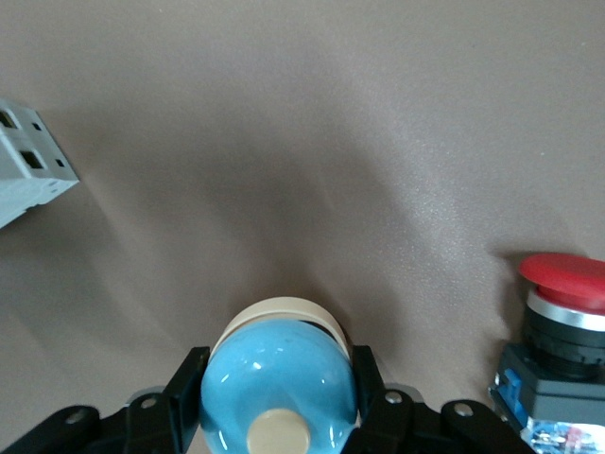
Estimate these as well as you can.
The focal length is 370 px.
Not the pixel distance, the real one: how far is pixel (361, 163) from pixel (41, 90) (cm)? Answer in JSON.
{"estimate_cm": 13.8}
From this vantage point, how far off is pixel (361, 163) (cm)? Answer in JSON.
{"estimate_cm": 14.7}
Need depth of pixel (41, 90) from the camera. Measure in cm. Answer in JSON.
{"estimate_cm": 15.3}
I'm wondering how far pixel (213, 438) is from pixel (126, 115). Measure in cm. Answer in JSON.
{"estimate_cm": 12.9}
Estimate how far pixel (266, 29) lies from pixel (56, 192) in the physical scene. Measure in cm. Answer in JSON.
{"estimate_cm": 11.1}
what is distance of pixel (56, 192) to the camera
Measure in cm. Answer in JSON.
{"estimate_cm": 15.5}
